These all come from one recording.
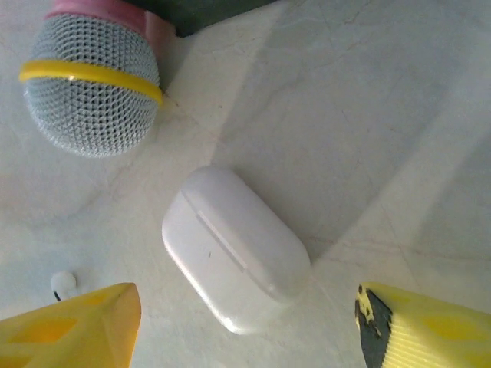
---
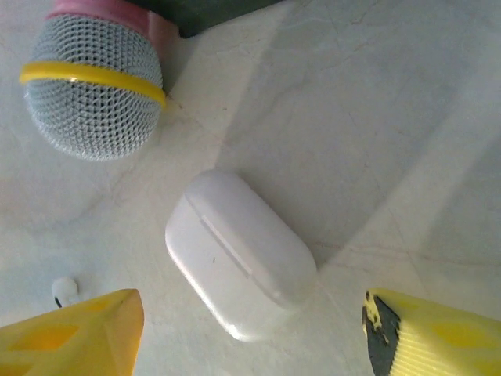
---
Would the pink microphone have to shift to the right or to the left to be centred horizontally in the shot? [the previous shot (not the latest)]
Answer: right
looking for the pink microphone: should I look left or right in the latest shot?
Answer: left
